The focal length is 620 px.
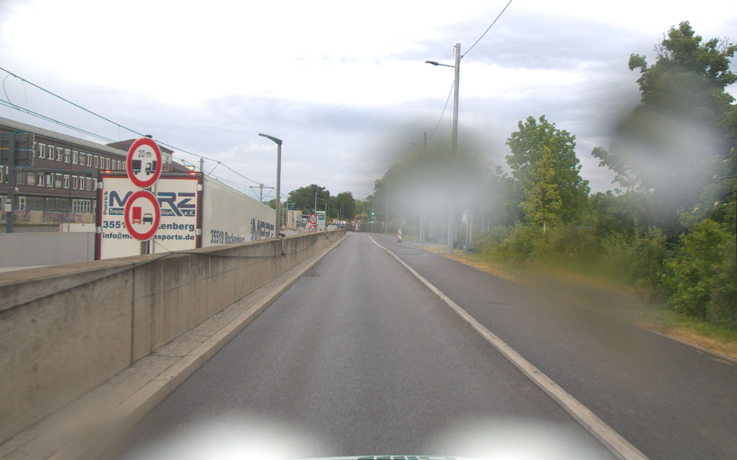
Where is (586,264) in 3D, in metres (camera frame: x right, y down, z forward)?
(6.16, 1.06, 17.97)

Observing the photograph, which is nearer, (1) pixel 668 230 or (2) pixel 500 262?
(1) pixel 668 230

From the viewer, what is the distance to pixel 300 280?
1731 cm

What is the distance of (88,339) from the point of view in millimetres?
5015

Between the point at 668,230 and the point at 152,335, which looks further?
the point at 668,230

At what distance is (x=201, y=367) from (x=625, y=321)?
689cm

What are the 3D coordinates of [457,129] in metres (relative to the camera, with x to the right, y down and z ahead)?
(4.51, -5.05, 33.81)

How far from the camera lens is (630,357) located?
7.10m

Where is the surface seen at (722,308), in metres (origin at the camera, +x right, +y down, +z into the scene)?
(5.48, 1.23, 9.75)

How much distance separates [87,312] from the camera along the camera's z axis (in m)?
4.98

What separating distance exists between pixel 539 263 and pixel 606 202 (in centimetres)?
513

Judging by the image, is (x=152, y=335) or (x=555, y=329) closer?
(x=152, y=335)

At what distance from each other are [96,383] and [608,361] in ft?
17.0

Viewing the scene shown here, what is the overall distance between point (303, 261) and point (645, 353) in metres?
17.3

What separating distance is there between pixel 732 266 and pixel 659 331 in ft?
6.40

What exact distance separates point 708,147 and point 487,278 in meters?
7.54

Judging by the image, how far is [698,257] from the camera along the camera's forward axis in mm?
11637

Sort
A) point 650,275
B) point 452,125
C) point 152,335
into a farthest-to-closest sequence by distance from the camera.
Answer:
point 452,125, point 650,275, point 152,335

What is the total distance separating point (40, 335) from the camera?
4.18 meters

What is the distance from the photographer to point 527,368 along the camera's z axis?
668cm

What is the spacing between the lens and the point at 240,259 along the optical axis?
36.9ft

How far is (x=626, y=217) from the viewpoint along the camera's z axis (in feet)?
77.5

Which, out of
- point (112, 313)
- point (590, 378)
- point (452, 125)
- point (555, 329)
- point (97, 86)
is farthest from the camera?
point (452, 125)
